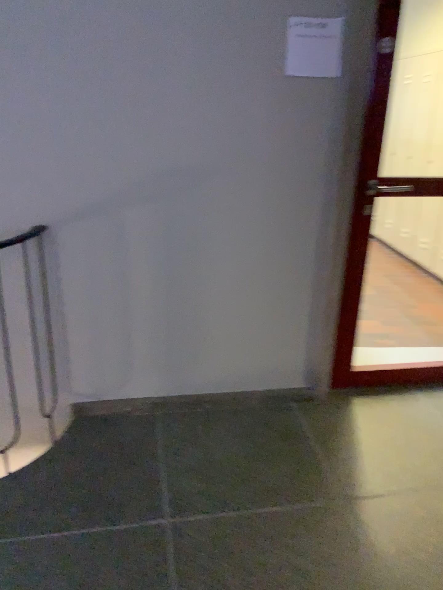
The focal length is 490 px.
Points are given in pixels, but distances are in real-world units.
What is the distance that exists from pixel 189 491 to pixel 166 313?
762mm

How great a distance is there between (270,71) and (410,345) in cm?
196

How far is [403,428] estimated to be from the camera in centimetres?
228

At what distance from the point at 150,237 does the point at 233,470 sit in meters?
1.02

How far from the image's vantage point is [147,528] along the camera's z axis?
169cm

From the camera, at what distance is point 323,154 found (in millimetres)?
2090

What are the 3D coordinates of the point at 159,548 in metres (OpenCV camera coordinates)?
(-0.20, 0.86, 1.62)

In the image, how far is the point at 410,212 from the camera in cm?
450

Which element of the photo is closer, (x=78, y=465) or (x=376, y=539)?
(x=376, y=539)

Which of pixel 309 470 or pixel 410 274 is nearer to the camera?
pixel 309 470

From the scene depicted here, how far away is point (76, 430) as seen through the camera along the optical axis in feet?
7.18

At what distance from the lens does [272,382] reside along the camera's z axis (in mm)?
2445

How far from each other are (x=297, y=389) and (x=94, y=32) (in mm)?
1814

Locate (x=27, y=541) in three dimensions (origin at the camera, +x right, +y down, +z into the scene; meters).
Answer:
(-0.64, 0.84, 1.63)

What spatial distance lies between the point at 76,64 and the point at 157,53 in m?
0.30

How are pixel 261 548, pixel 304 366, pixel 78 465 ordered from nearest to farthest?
pixel 261 548, pixel 78 465, pixel 304 366

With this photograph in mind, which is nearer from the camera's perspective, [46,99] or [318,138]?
[46,99]

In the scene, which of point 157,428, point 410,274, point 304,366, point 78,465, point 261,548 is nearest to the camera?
point 261,548

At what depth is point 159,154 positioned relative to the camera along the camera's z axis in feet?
6.48

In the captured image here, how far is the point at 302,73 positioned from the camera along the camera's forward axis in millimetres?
1944

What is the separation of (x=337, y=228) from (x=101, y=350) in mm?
1210

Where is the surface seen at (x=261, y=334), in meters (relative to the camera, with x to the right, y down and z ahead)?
(0.19, 0.22, 2.34)

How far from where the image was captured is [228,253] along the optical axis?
7.14 feet
